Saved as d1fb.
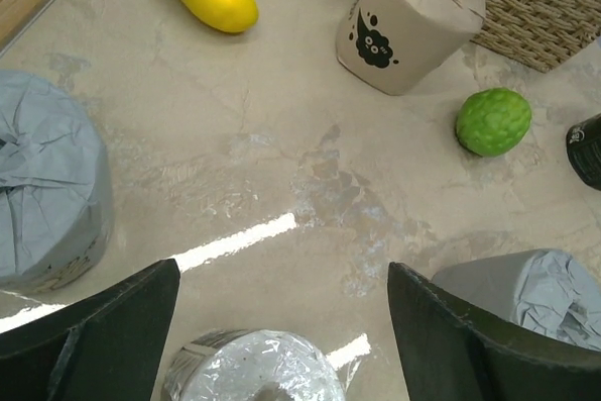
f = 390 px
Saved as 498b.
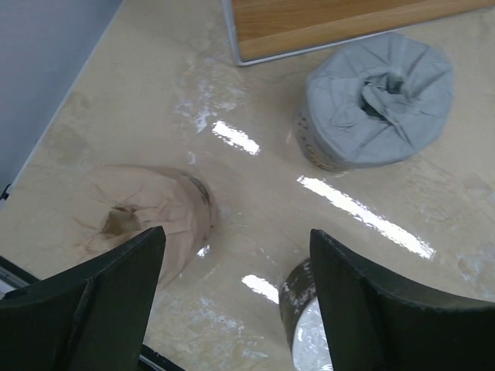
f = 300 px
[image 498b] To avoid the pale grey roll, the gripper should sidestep left.
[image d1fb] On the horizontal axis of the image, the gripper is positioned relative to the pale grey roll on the right.
